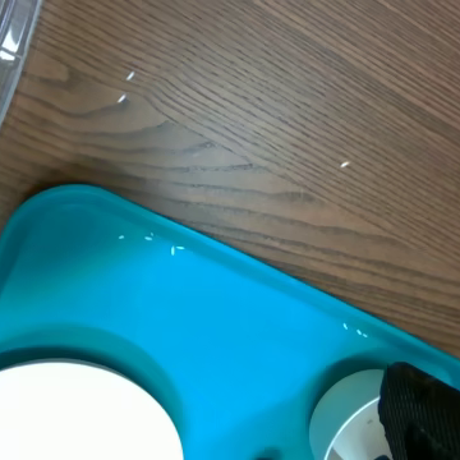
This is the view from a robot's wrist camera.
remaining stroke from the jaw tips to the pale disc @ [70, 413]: 13 cm
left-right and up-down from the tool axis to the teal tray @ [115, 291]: Left by 5 cm / down by 9 cm
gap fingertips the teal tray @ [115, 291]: 20 cm
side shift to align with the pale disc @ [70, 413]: Left by 8 cm
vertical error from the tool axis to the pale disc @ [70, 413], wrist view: Down by 17 cm
